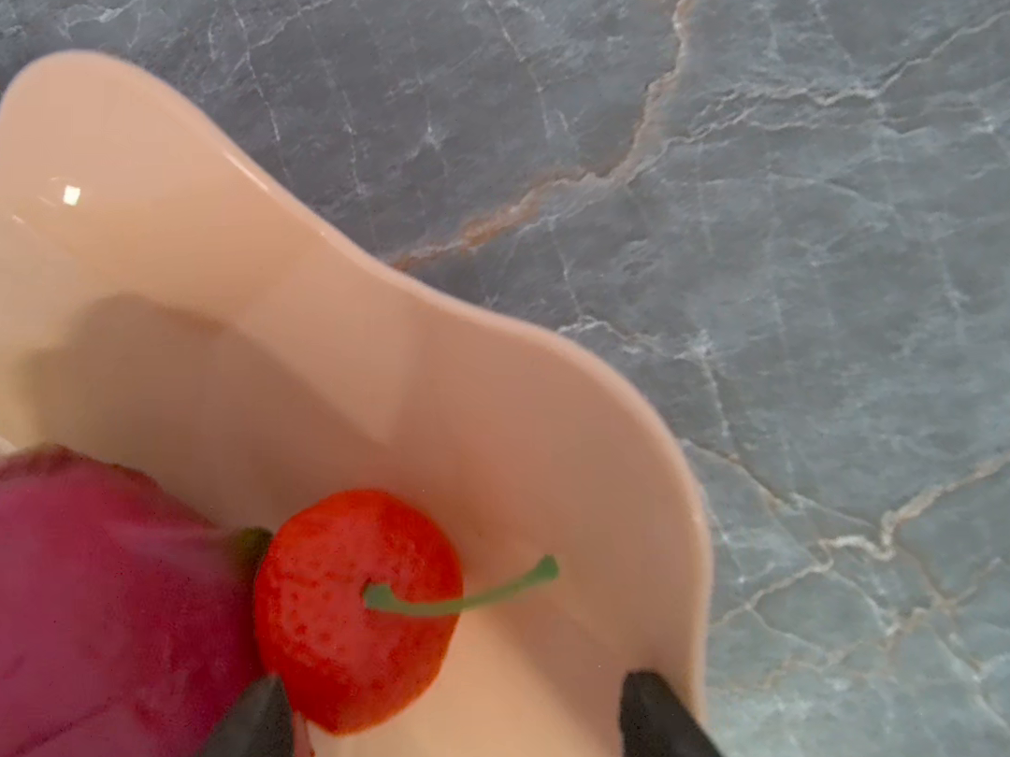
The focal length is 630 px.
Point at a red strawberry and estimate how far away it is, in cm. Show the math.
Position in the image: (359, 579)
Edge pixels: (310, 506), (444, 657)
Size in the image = √((444 - 310)² + (657 - 506)²) = 202 px
Actual size ≈ 3.6 cm
Depth = focal length · actual size / size in the image = 630 · 3.6 / 202 = 11.2 cm
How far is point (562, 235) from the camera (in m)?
0.151
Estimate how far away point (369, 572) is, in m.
0.113
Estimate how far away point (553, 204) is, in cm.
15.2
